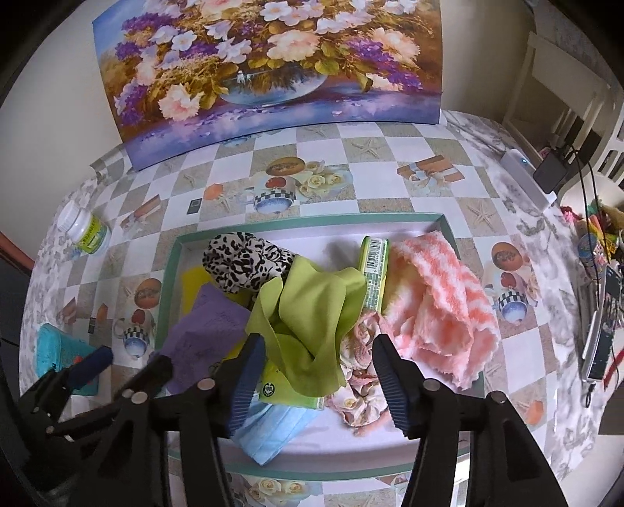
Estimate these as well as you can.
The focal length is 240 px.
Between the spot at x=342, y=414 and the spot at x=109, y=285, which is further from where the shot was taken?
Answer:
The spot at x=109, y=285.
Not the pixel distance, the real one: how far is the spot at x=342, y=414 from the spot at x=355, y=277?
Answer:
10.7 centimeters.
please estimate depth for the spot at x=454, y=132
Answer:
31.6 centimeters.
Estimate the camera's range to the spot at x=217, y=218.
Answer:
27.7 centimeters.
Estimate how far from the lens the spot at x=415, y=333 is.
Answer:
15.7 centimeters.
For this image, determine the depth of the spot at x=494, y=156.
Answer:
29.4 centimeters.
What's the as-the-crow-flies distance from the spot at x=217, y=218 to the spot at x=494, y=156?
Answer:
45.8 centimeters.
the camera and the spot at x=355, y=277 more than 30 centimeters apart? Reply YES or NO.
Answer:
NO.
